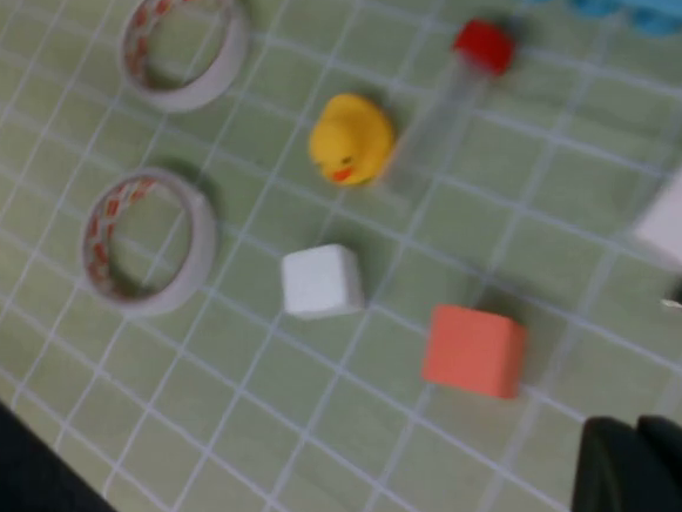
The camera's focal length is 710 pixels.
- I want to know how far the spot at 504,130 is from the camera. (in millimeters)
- It's roughly 382 mm from the lens.
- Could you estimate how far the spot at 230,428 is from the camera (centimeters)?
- Approximately 40.3 cm.
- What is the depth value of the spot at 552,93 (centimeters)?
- Roughly 37.8 cm from the viewpoint.
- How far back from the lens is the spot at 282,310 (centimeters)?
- Roughly 40.8 cm from the viewpoint.
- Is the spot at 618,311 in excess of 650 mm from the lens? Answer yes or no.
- No
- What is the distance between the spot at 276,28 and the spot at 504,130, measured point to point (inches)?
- They're about 6.6 in apart.
